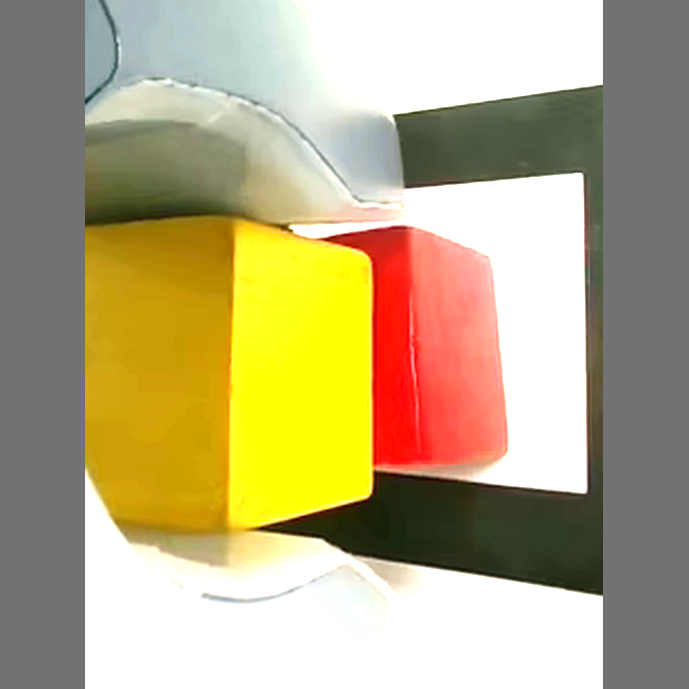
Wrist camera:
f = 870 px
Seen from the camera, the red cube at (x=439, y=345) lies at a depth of 15 cm.
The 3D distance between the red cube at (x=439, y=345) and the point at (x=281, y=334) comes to 4 cm.
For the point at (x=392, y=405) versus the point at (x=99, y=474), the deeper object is the point at (x=392, y=405).
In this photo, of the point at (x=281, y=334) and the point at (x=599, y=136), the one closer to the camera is the point at (x=281, y=334).
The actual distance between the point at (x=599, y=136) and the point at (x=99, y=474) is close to 11 cm.
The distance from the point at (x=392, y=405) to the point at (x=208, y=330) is 4 cm.
